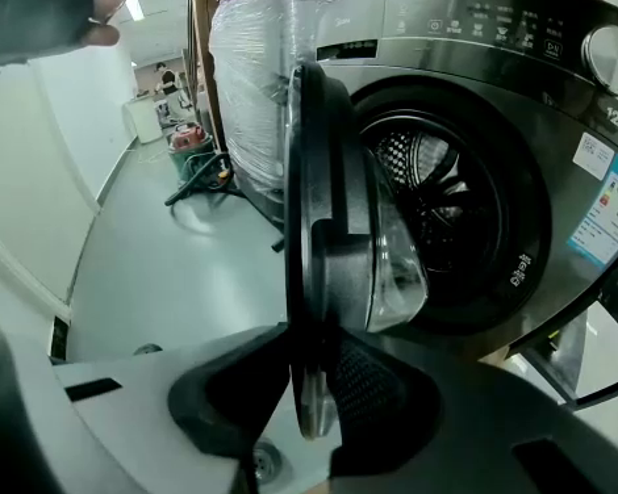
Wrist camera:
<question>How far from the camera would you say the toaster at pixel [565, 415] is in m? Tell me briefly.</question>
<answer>The camera can't see the toaster from here.</answer>
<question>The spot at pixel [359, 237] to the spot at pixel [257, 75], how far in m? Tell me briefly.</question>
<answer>I get 0.799 m.</answer>
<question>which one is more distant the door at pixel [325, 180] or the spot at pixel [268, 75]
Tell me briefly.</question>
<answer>It's the spot at pixel [268, 75].</answer>
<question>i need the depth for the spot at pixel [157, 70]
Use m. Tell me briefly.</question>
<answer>Depth: 2.484 m.</answer>
